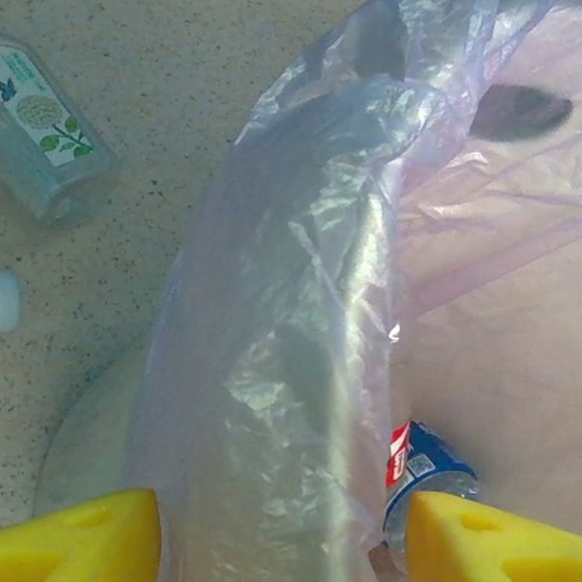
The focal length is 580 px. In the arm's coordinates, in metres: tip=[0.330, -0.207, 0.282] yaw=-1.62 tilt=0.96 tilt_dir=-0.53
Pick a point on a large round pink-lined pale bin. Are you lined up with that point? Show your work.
Large round pink-lined pale bin: pixel (289, 328)
Going straight down, the gripper lands at: (9, 513)
Offset right in the picture ≈ -0.019 m (measured parallel to the ground, though from here the point appears right of the landing spot)
Offset up in the picture ≈ 0.022 m
Picture right, in the arm's axes = (cos(yaw), sin(yaw)) = (cos(-1.62), sin(-1.62)) = (-0.049, -0.999)
Picture up, in the arm's axes = (-sin(yaw), cos(yaw)) = (0.999, -0.049)
Move = offset right × picture right + offset up × picture up = -0.019 × (-0.049, -0.999) + 0.022 × (0.999, -0.049) = (0.023, 0.018) m
New position = tip + move = (0.330, -0.207) + (0.023, 0.018) = (0.353, -0.189) m
Length of the move = √(0.023² + 0.018²) = 0.029 m
Lined up (within 0.02 m)? 0.029 ≥ 0.02, so no
